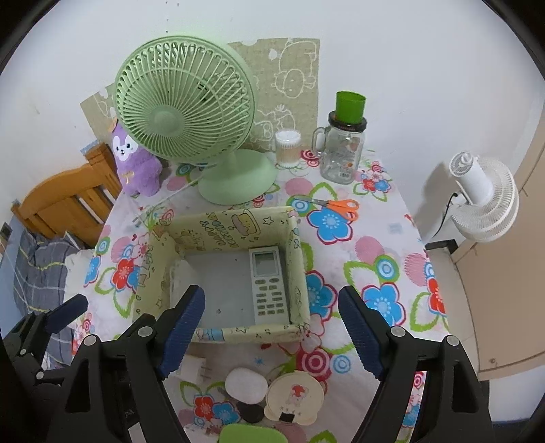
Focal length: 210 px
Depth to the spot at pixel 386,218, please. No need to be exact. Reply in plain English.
From where the picture was taken, the spot at pixel 386,218 is about 36 centimeters away.

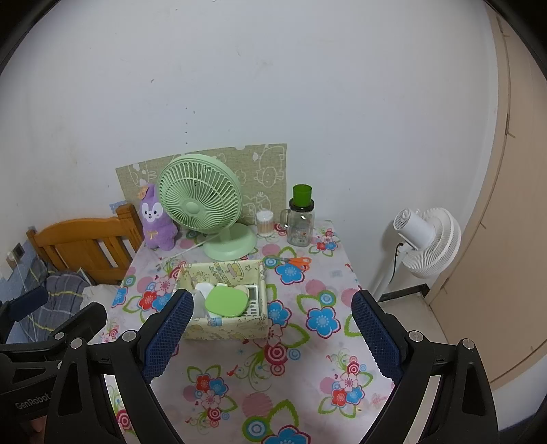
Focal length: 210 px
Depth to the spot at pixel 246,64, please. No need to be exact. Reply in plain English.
From where the picture was taken, the spot at pixel 246,64 is about 44 centimeters away.

